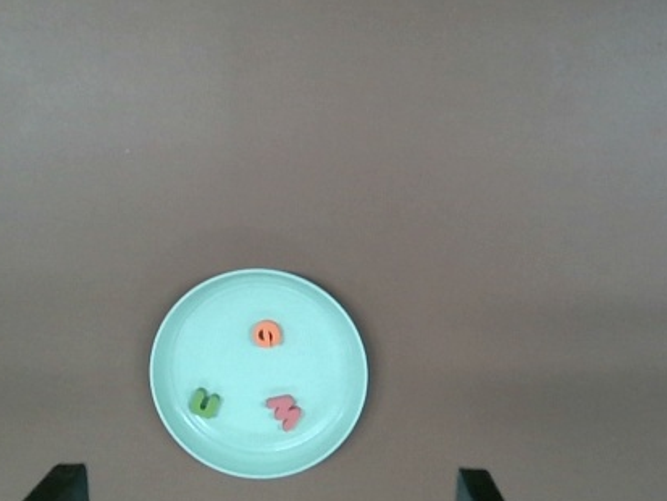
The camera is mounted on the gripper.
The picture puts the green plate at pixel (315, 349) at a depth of 58.0 centimeters.
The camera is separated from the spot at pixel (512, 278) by 57.5 centimeters.
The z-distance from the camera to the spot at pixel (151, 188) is 56.8 centimeters.
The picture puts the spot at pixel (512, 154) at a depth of 55.9 centimeters.
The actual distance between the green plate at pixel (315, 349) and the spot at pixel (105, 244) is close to 21.8 centimeters.
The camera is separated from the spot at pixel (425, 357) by 58.6 centimeters.
